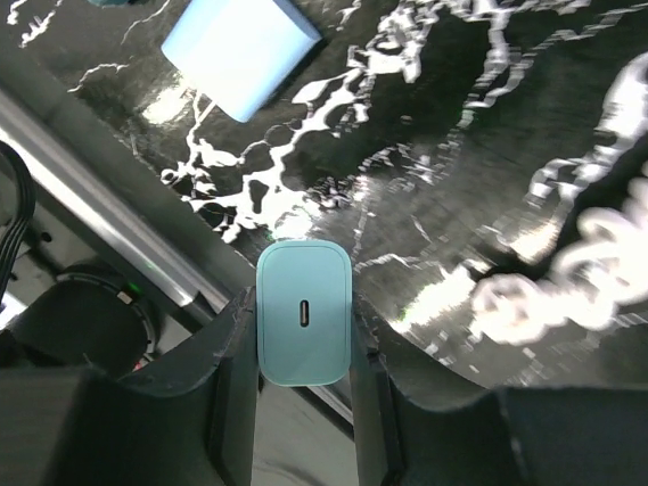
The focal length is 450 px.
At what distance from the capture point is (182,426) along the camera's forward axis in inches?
2.36

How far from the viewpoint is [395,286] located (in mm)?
230

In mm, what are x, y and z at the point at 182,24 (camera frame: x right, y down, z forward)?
(-51, -78, 157)

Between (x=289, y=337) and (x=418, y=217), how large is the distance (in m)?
0.106

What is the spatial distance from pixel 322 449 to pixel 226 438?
23.0 cm

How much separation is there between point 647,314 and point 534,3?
159mm

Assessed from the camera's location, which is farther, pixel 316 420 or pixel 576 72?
pixel 316 420

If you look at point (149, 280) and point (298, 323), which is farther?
point (149, 280)

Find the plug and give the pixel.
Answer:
(303, 332)

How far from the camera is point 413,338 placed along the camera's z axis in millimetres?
244

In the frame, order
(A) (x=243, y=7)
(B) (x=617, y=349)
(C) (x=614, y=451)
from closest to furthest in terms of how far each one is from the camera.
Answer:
(C) (x=614, y=451), (A) (x=243, y=7), (B) (x=617, y=349)

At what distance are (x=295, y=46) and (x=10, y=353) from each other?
0.513ft

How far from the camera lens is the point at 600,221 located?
0.599 ft

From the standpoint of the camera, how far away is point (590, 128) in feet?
0.602

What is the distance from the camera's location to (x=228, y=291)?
0.260 metres

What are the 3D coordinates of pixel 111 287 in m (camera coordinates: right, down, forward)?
(-0.111, 0.023, 0.226)

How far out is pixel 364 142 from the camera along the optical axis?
0.197 metres

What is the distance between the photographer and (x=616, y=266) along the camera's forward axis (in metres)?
0.187
